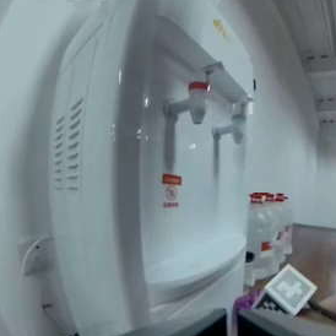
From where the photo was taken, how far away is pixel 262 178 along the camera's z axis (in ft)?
4.58

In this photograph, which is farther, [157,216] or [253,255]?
[253,255]

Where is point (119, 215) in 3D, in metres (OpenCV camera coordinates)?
(-0.043, 0.039, 0.159)

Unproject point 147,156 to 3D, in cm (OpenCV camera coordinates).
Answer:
(-2.3, -1.3, 21.7)

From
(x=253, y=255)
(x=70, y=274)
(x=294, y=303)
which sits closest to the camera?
(x=294, y=303)

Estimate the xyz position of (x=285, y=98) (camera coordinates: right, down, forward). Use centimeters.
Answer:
(126.1, -87.0, 185.7)

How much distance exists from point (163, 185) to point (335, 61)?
3.81m

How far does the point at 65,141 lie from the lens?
0.887 feet

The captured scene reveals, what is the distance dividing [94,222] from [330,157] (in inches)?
202.96

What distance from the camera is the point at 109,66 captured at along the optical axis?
0.19 m

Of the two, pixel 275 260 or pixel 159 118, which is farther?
pixel 275 260

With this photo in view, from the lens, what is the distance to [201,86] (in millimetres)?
211

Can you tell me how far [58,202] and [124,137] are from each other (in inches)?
8.15

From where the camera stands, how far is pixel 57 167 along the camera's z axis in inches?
11.76

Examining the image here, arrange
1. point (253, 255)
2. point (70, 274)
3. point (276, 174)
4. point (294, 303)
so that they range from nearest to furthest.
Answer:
point (294, 303) < point (70, 274) < point (253, 255) < point (276, 174)

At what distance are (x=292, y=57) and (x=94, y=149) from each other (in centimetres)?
308.7

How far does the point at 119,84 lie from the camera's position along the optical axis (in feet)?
0.55

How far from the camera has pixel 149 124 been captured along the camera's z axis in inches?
8.67

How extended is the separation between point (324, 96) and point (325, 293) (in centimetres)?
446.2

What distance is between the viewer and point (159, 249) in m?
0.22

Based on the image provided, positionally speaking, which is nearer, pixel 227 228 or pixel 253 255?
pixel 227 228

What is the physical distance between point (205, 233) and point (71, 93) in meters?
0.29

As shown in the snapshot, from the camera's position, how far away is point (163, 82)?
9.22 inches
